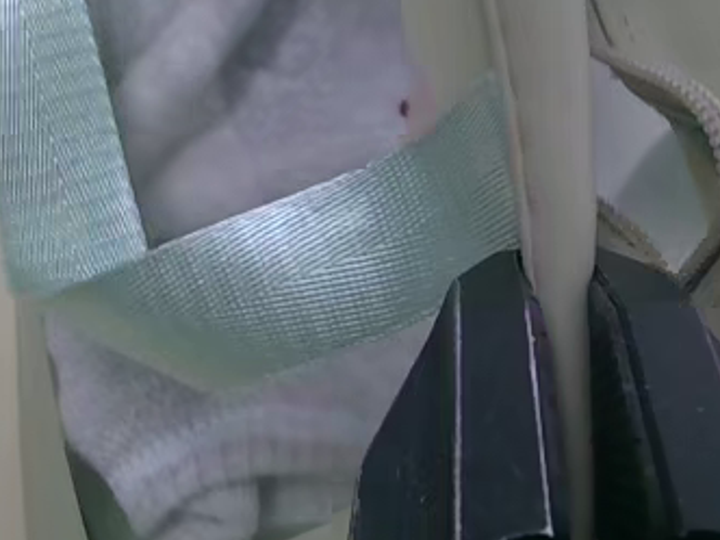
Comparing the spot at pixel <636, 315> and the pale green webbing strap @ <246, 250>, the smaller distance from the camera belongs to the spot at pixel <636, 315>.
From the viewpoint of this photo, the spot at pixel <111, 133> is 14.9 cm away.
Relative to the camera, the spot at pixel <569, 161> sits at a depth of 8.3 cm.
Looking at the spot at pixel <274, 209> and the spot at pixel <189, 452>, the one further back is the spot at pixel <189, 452>.
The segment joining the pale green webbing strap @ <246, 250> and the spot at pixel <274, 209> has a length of 0.7 cm.
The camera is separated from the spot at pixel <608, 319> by 7.3 cm.
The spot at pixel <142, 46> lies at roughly 16.2 cm from the camera.
